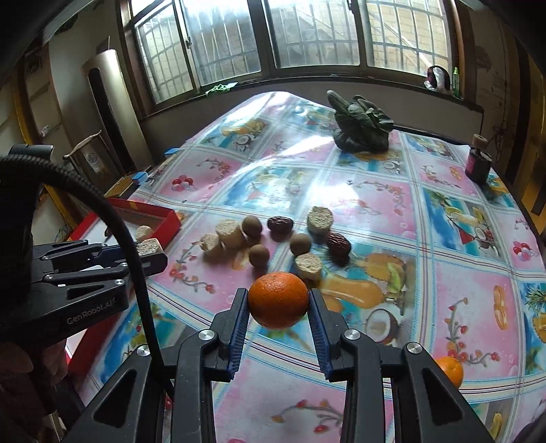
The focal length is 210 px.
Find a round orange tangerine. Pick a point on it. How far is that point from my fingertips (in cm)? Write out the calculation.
Where the fingertips would meet: pixel (276, 300), depth: about 12.9 cm
Round orange tangerine: pixel (278, 300), depth: about 10.5 cm
Forward = object depth - fingertip depth = 10.5 - 12.9 = -2.4 cm
Right of the fingertips: about 0.1 cm
Down from the fingertips: about -0.7 cm
Distance = sqrt(forward^2 + right^2 + down^2) = sqrt((-2.4)^2 + 0.1^2 + (-0.7)^2) = 2.5 cm
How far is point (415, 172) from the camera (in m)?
0.292
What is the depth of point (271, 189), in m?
0.306
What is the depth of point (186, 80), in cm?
134.1
